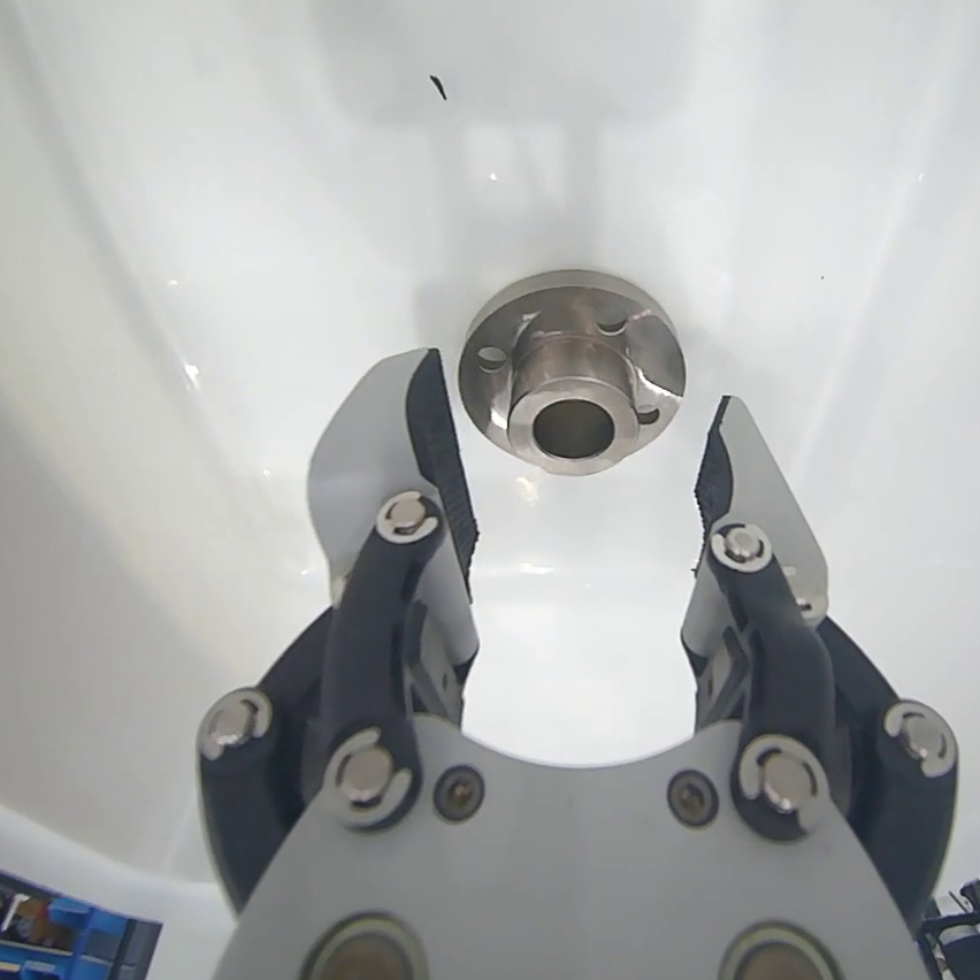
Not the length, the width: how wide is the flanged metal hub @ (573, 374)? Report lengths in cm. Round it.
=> about 5 cm
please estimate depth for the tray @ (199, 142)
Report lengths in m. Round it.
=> about 0.11 m
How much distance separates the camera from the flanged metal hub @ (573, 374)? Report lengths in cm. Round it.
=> about 12 cm
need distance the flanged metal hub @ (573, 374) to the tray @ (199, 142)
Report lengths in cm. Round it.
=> about 9 cm
